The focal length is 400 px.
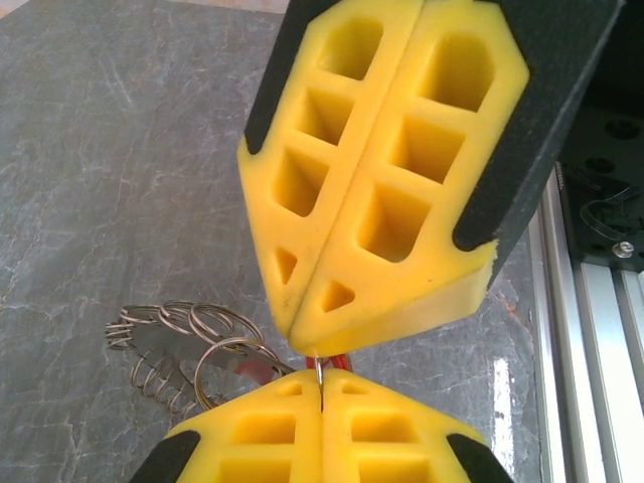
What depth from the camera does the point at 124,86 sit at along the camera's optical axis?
459 mm

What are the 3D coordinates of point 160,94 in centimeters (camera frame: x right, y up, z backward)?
(-17.9, 16.9, -44.9)

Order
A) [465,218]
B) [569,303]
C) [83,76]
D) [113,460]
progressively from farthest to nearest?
[83,76]
[569,303]
[113,460]
[465,218]

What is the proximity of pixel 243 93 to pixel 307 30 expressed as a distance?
0.411m

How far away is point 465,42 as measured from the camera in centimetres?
5.9

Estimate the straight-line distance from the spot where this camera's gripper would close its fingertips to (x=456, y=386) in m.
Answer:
0.195

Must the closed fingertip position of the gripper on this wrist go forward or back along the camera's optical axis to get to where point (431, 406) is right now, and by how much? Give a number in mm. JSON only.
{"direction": "forward", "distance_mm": 156}

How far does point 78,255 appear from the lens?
0.318 meters

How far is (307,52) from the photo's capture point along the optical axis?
71 millimetres

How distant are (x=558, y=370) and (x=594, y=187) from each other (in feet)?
0.571

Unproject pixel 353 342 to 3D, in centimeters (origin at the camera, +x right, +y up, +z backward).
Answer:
(0.7, -1.8, -7.3)

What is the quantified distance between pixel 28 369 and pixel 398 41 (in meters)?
0.310

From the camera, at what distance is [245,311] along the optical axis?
28.9 cm

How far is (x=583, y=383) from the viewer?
259mm

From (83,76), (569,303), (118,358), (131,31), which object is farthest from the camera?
(131,31)

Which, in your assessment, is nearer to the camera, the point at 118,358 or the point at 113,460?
the point at 113,460

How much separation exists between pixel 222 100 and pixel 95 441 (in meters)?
0.349

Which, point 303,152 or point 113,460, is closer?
point 303,152

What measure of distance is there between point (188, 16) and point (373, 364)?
551 mm

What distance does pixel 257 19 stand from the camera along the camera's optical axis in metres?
0.557

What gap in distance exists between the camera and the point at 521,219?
60mm

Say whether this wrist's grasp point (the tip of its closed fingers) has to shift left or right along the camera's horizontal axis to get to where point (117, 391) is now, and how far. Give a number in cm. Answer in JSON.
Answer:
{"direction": "left", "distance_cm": 13.0}

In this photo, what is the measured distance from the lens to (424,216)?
0.063 m

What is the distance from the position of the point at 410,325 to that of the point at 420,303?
1.2 centimetres

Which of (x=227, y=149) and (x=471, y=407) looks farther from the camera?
(x=227, y=149)

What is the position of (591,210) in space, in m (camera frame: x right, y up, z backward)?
(0.231, 0.027, -0.330)

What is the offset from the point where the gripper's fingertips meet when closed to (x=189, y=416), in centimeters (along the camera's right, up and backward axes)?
(-8.1, -7.4, -15.2)
